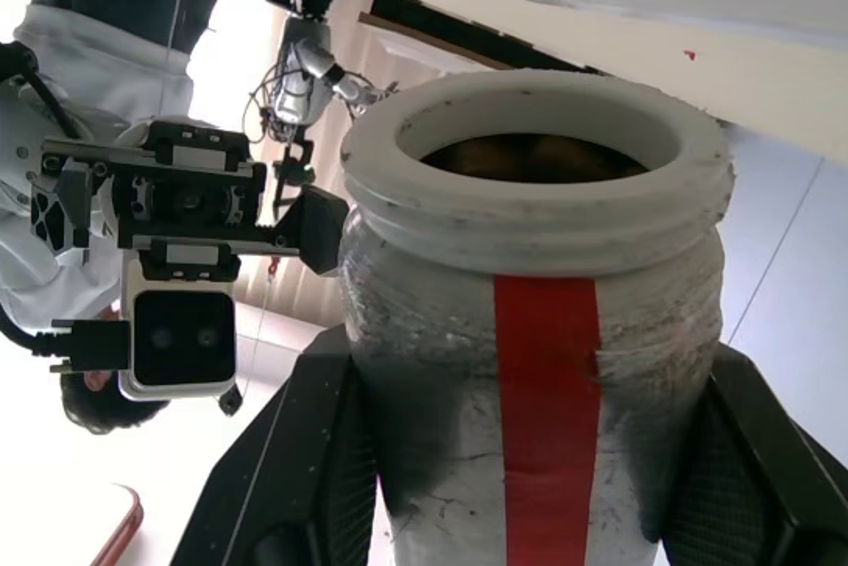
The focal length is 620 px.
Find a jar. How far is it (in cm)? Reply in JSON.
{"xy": [535, 323], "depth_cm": 5.9}
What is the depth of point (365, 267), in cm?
6.6
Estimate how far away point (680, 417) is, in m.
0.070
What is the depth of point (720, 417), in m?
0.070
